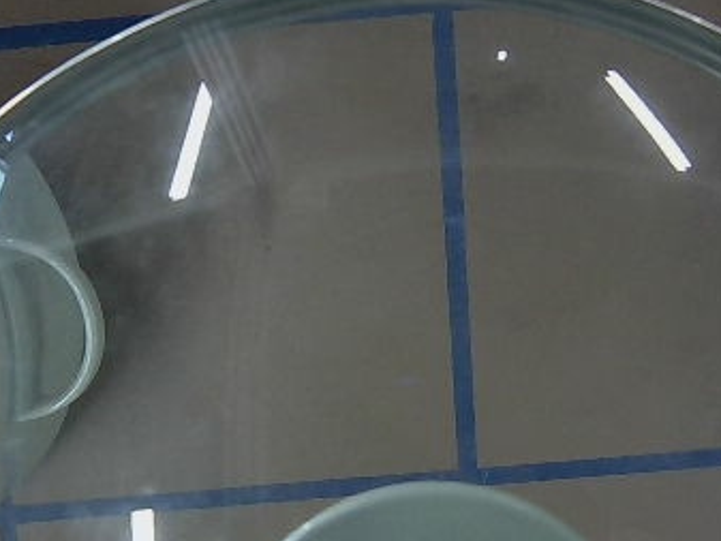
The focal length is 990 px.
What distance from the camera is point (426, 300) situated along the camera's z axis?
493 mm

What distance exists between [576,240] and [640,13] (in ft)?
0.986

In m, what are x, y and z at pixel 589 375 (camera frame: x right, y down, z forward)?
(0.117, 0.054, 0.501)

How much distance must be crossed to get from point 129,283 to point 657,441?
275 millimetres

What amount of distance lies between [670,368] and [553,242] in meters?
0.089

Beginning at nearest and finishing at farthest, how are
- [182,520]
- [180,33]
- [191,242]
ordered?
1. [180,33]
2. [191,242]
3. [182,520]

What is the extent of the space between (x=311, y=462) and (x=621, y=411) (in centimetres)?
16.2

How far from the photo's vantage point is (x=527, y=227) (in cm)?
48.4

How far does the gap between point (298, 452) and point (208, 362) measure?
2.66 inches

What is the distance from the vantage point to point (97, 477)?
48.6 cm

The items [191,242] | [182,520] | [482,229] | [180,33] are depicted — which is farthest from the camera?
[182,520]

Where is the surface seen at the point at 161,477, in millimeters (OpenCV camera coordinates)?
(-100, 105, 496)

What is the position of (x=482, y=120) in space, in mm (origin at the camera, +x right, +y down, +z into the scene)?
(56, -69, 457)

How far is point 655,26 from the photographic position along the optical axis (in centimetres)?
19.5

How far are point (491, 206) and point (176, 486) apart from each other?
0.691 feet

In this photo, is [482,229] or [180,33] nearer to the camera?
[180,33]

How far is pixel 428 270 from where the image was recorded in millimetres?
488

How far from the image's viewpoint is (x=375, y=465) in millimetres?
509

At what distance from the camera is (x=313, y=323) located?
0.490 metres

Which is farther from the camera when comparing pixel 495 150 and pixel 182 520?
pixel 182 520

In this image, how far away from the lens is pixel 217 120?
211mm

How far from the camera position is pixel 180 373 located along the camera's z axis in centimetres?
48.3

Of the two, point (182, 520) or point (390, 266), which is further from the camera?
point (182, 520)
